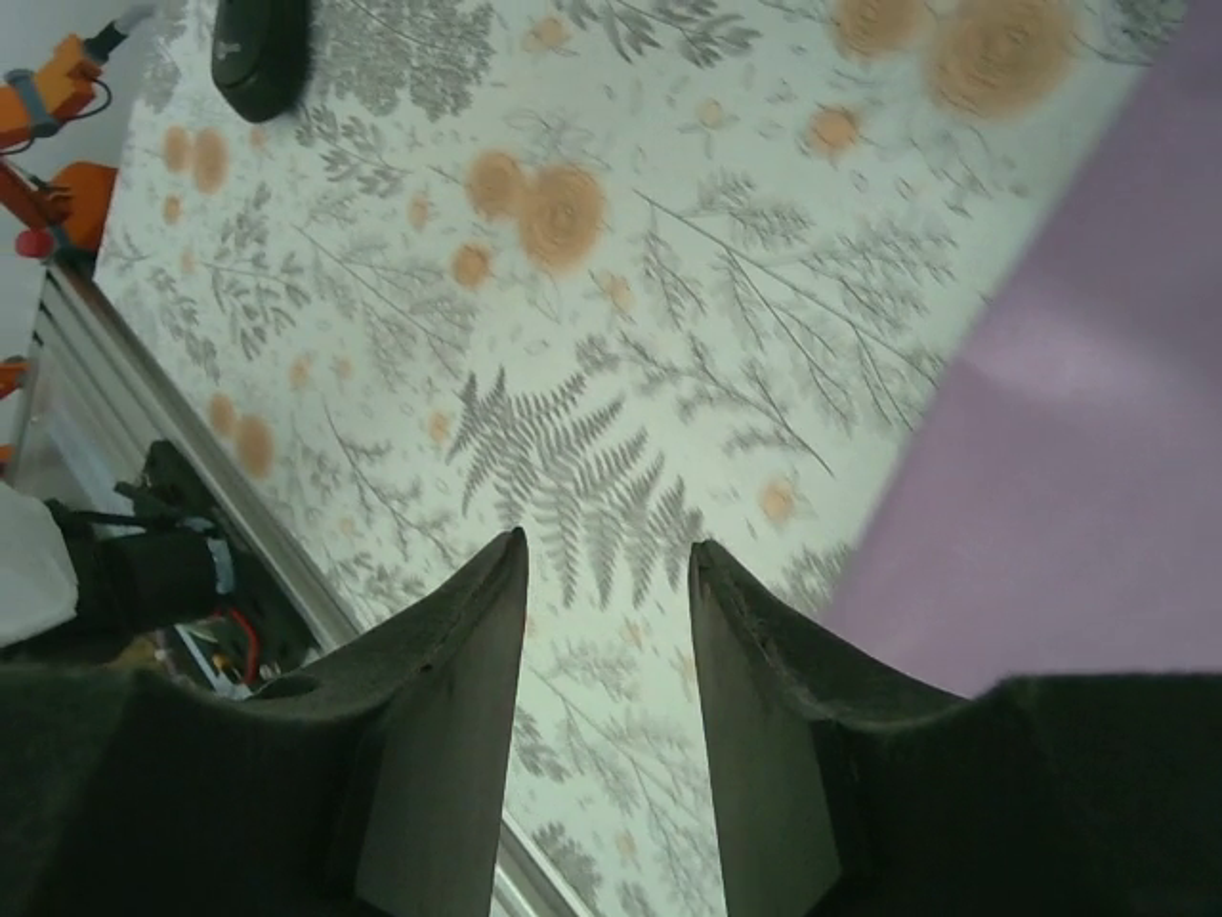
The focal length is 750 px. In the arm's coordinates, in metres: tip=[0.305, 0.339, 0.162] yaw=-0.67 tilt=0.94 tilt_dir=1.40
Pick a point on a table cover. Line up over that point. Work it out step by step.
Table cover: pixel (575, 383)
Spot straight below the gripper: (834, 483)
Offset right in the picture ≈ -0.115 m
Offset up in the picture ≈ 0.037 m
Picture right, in the arm's axes = (cos(yaw), sin(yaw)) = (cos(-0.67), sin(-0.67)) = (0.784, -0.621)
Picture up, in the arm's axes = (-sin(yaw), cos(yaw)) = (0.621, 0.784)
Move = offset right × picture right + offset up × picture up = -0.115 × (0.784, -0.621) + 0.037 × (0.621, 0.784) = (-0.067, 0.100) m
Target = tip + move = (0.305, 0.339) + (-0.067, 0.100) = (0.238, 0.439) m
Length of the move = √((-0.067)² + 0.100²) = 0.120 m
Lined up before the move (within 0.02 m)? 0.120 ≥ 0.02, so no
